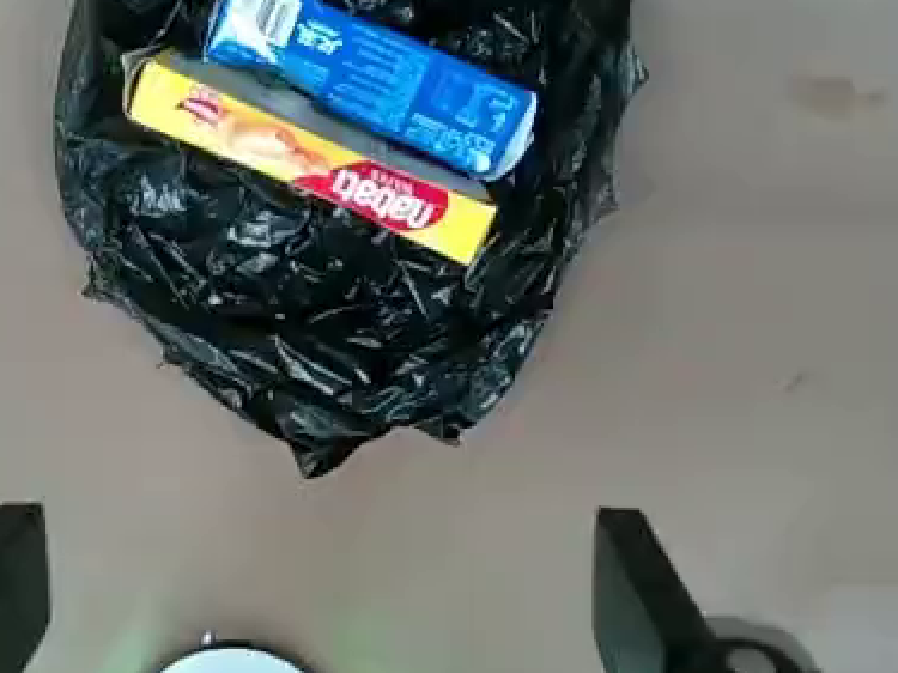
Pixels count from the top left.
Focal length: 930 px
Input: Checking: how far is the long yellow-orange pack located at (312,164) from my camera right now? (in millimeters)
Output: Around 481 millimeters
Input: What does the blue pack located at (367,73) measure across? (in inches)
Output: Around 2.2 inches
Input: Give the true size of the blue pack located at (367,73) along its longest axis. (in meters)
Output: Around 0.186 meters
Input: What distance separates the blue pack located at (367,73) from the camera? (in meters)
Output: Around 0.500 meters
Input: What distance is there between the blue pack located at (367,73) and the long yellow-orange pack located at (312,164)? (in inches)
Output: Around 2.4 inches
